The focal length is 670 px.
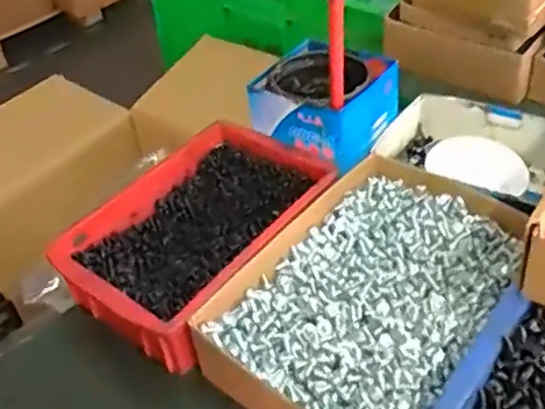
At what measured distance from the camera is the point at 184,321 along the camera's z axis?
426mm

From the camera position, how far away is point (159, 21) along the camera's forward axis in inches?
54.80

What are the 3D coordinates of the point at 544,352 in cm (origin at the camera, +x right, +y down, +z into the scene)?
(15.0, 8.1, 37.2)

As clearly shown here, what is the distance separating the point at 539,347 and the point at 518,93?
1.244 ft

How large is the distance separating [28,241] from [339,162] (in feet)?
2.148

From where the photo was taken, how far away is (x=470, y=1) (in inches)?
25.57

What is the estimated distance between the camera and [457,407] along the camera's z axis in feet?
1.121

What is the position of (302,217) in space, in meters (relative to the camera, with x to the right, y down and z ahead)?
(0.022, 0.010, 0.490)

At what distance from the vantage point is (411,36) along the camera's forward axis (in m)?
0.709

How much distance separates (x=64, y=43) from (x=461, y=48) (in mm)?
2130

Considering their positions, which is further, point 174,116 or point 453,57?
point 174,116

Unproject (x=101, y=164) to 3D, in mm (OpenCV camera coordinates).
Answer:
(-248, -59, 973)

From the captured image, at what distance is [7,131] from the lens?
0.971m

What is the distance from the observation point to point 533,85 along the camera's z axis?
0.674m

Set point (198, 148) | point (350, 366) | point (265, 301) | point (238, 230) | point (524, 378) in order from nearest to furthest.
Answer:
point (524, 378), point (350, 366), point (265, 301), point (238, 230), point (198, 148)

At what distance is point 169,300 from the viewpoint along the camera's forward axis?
1.558 ft

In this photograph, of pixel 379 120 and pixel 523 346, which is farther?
pixel 379 120

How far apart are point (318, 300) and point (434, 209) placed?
0.115m

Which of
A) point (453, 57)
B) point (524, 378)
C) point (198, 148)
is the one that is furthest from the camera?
point (453, 57)

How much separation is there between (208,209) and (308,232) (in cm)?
10.1

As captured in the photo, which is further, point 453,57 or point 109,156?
point 109,156

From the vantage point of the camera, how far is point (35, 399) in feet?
1.550

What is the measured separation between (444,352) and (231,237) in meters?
0.185
